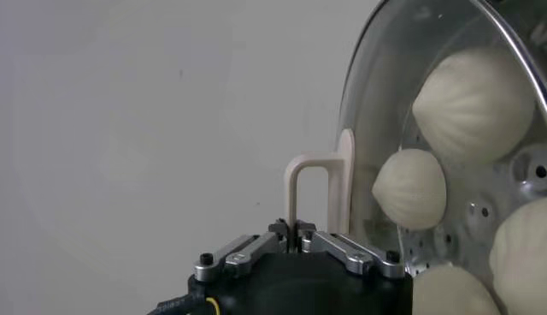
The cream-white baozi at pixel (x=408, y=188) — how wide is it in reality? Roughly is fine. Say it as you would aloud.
Seven centimetres.

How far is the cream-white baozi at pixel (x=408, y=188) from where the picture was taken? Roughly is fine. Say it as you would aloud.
Twenty-five centimetres.

